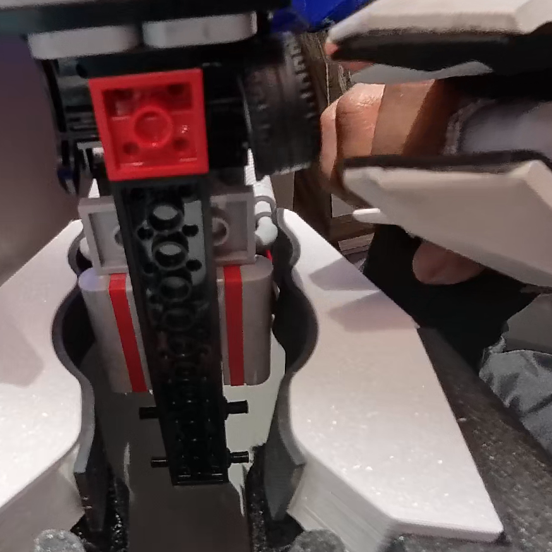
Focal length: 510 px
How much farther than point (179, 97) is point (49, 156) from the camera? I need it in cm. about 8 centimetres
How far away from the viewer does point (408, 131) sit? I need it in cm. about 17 centimetres
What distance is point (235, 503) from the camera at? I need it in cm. about 23 centimetres
